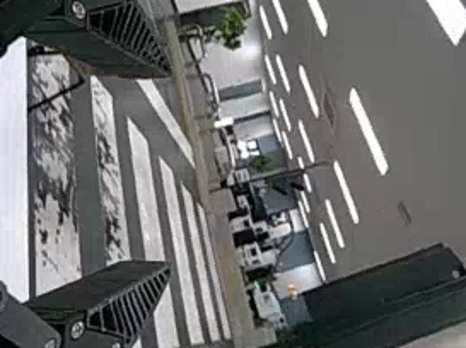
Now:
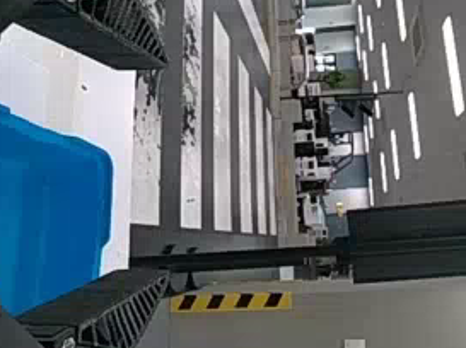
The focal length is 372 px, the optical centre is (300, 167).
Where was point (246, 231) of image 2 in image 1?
[197, 341]
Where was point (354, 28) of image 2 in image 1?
[269, 113]
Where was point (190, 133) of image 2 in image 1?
[115, 246]
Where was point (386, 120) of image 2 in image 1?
[318, 191]
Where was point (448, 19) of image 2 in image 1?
[353, 90]
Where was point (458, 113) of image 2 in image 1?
[383, 170]
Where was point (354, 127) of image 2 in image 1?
[289, 204]
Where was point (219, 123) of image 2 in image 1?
[148, 228]
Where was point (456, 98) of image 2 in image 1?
[377, 157]
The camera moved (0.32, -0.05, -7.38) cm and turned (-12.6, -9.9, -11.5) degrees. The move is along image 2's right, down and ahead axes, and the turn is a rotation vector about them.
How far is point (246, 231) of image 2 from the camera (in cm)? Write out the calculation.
Match in image 1: (197, 341)
Lens distortion: small
Corrected for the turn = (197, 341) rotated by (12.6, 9.9, 11.5) degrees = (247, 230)
Disparity in x = 247 - 246 = 1 px, too small to triangulate
Depth by eye ≈ 449.3 cm
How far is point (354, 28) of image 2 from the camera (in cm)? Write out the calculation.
Match in image 1: (269, 113)
Lens distortion: small
Corrected for the turn = (269, 113) rotated by (12.6, 9.9, 11.5) degrees = (354, 26)
Disparity in y = 26 - 28 = -2 px, too small to triangulate
Depth by eye ≈ 674.9 cm
